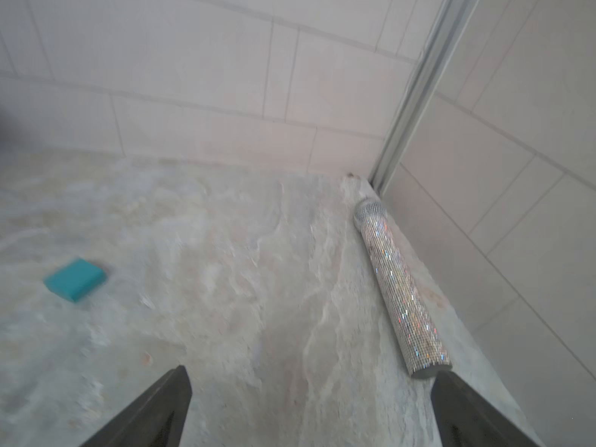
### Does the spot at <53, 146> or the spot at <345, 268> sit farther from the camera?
the spot at <53, 146>

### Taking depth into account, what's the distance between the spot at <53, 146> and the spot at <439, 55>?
~589 mm

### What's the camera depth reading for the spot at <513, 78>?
306 mm from the camera.

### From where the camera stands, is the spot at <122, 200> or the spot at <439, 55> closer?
Going with the spot at <122, 200>.

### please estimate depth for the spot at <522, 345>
The spot at <522, 345> sits about 283 mm away.

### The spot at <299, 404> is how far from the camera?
I'd say 202 mm.

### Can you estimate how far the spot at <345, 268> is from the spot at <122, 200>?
Estimated: 289 mm.

